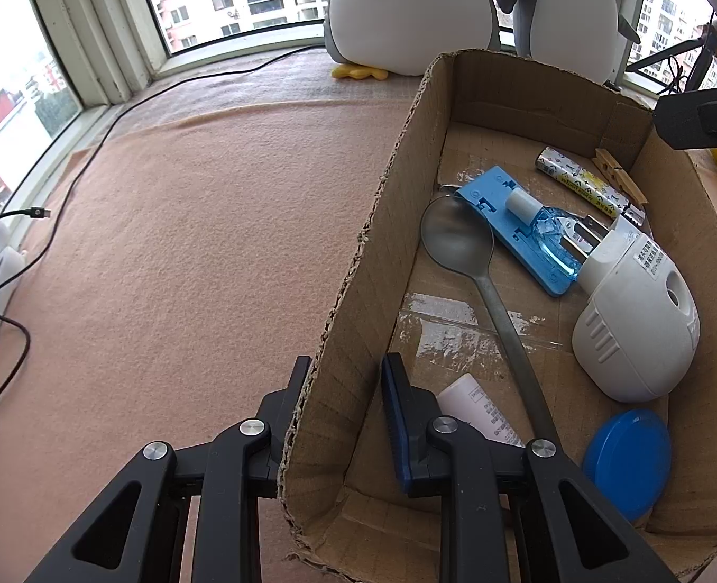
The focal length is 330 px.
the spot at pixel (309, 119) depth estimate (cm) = 23
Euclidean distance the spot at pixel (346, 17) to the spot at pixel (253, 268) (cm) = 25
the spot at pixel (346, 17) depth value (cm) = 22
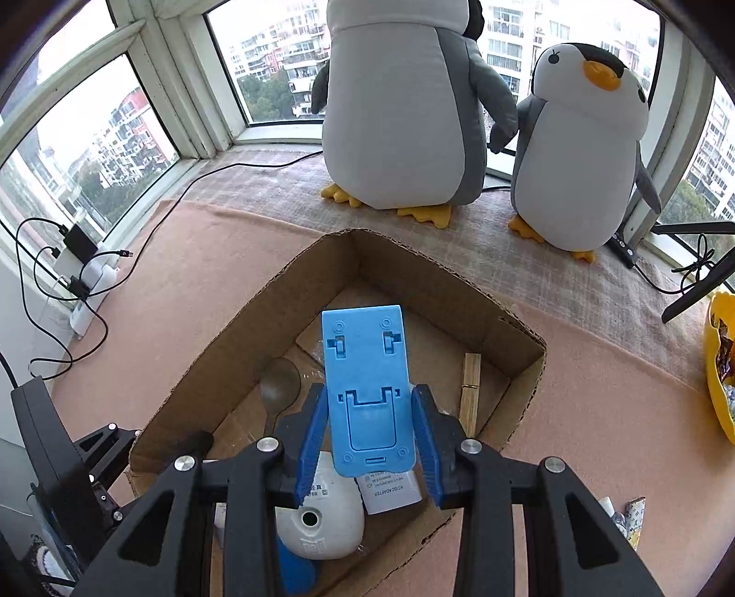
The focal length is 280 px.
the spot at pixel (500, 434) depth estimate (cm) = 13
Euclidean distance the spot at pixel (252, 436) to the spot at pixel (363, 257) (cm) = 17
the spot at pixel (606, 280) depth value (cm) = 22
